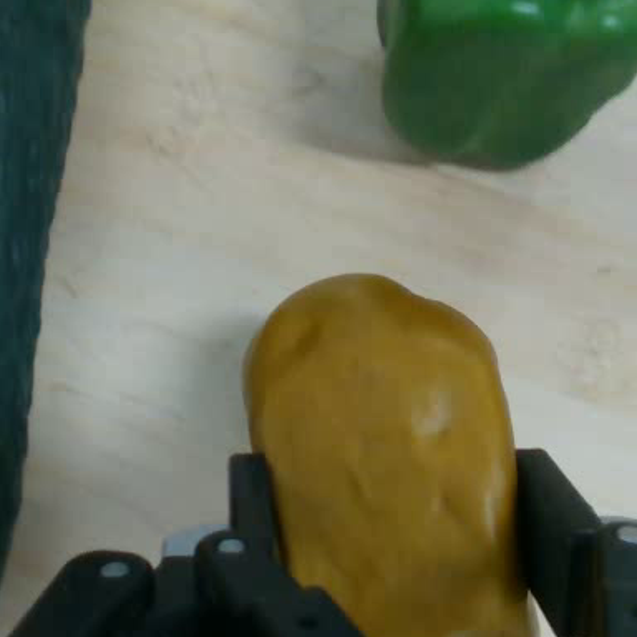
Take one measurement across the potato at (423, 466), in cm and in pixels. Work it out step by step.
True size ~ 4.4 cm
Edges: (275, 483), (515, 456)
Size in pixels = sqrt((515 - 275)**2 + (483 - 456)**2) = 242 px
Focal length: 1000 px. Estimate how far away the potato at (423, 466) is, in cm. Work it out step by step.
Depth = focal length * true size / size in pixels = 1000 * 4.4 / 242 = 18.2 cm
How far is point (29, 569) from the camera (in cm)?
26.1
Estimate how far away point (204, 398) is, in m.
0.270
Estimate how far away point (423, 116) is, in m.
0.250
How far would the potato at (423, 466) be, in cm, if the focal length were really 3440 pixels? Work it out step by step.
Depth = focal length * true size / size in pixels = 3440 * 4.4 / 242 = 62.5 cm
